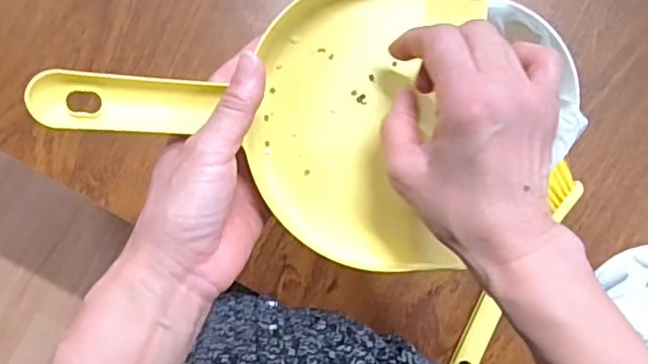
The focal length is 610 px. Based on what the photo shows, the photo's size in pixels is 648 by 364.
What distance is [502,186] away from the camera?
0.302 m

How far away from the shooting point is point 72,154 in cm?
56.7

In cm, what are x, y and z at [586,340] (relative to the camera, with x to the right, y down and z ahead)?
(12.9, 7.8, 29.5)

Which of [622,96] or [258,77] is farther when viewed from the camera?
[622,96]

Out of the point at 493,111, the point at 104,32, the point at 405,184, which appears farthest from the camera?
the point at 104,32

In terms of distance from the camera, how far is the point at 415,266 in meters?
0.387

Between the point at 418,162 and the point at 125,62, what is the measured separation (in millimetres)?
356

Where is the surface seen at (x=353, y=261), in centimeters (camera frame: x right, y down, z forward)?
(1.9, 5.0, 37.9)

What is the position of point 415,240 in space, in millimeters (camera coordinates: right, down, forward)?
(59, 38, 391)

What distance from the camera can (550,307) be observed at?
11.69 inches

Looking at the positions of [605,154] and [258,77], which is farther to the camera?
[605,154]

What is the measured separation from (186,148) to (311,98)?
10.0 centimetres

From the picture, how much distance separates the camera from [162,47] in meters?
0.568

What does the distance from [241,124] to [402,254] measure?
137mm

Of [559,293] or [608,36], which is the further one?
[608,36]

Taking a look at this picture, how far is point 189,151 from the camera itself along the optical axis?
0.317 meters

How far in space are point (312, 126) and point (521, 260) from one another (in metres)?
0.156

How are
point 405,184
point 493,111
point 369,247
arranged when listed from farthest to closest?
point 369,247
point 405,184
point 493,111

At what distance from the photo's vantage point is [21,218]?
127.0 cm

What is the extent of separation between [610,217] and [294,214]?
35.9 centimetres

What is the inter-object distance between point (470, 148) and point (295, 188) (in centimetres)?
12.9

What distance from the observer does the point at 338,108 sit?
1.270ft

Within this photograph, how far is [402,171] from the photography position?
320 mm
